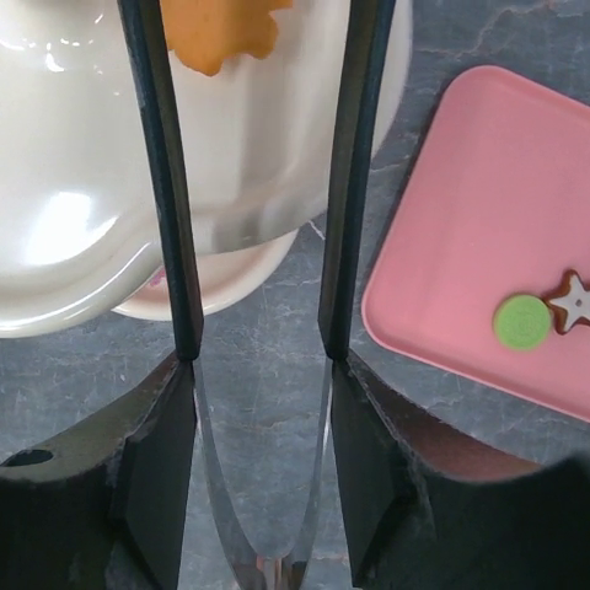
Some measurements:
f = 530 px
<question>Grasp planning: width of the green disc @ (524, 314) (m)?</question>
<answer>Just about 0.045m.</answer>
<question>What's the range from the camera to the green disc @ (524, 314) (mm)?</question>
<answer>Estimated at 412mm.</answer>
